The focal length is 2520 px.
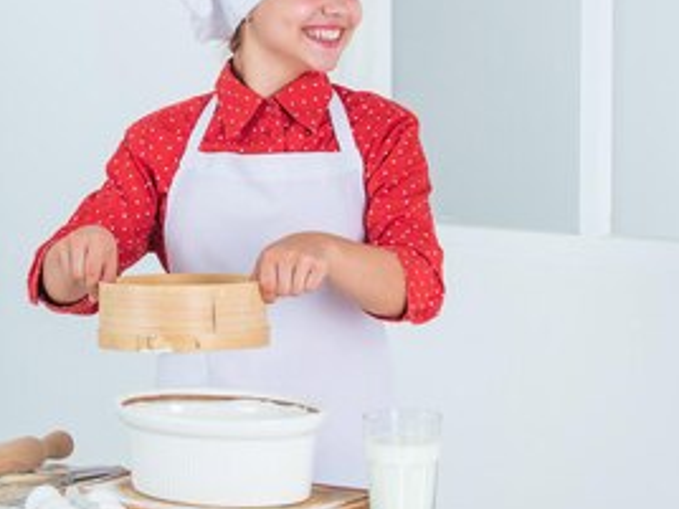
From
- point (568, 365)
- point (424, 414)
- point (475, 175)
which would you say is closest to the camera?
point (424, 414)

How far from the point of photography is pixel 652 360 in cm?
433

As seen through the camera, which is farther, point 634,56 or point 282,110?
point 634,56

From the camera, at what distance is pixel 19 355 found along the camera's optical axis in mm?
5142

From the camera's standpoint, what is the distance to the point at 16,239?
509 cm

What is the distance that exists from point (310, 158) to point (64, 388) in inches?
73.5

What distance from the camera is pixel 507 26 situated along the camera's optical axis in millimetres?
6647

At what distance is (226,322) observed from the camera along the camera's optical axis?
2.91 meters

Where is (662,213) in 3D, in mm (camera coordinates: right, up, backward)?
(884, 111, -6919)

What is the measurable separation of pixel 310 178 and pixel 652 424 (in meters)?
1.23

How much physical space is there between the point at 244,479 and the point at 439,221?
6.26ft

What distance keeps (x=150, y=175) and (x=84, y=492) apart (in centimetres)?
59

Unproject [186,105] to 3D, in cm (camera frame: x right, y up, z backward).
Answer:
(-21, 20, -344)

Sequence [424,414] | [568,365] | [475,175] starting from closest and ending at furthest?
[424,414] < [568,365] < [475,175]

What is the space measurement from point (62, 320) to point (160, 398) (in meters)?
2.07

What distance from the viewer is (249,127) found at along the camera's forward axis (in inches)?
133

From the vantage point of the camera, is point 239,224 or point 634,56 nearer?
point 239,224

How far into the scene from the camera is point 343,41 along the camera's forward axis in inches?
130

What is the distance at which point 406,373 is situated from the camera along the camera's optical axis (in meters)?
4.66

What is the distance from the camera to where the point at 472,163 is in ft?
22.2

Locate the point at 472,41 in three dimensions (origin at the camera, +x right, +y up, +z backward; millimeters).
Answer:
(348, 557, -6610)

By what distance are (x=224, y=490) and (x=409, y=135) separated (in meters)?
0.67

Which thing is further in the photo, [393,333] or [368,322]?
[393,333]
